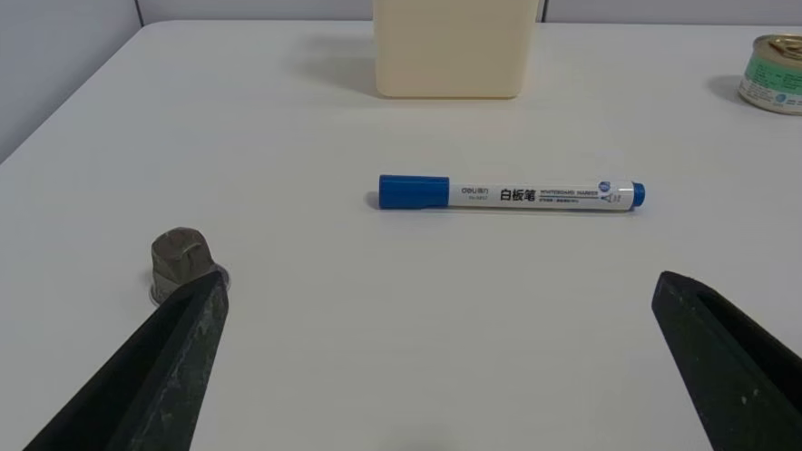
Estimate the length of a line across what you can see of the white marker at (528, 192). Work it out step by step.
Actual size ≈ 14.4 cm
Edge pixels: (379, 191), (644, 194)
Size in pixels = √((644 − 379)² + (194 − 191)²) = 265 px
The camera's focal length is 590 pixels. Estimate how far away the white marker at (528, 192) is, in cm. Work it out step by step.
Distance from the camera = focal length × actual size / size in pixels = 590 × 14.4 / 265 = 32.1 cm
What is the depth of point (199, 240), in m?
0.256
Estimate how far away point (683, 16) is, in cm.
57.8
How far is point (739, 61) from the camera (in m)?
0.506
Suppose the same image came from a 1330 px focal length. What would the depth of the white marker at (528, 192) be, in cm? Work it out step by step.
Distance from the camera = focal length × actual size / size in pixels = 1330 × 14.4 / 265 = 72.3 cm
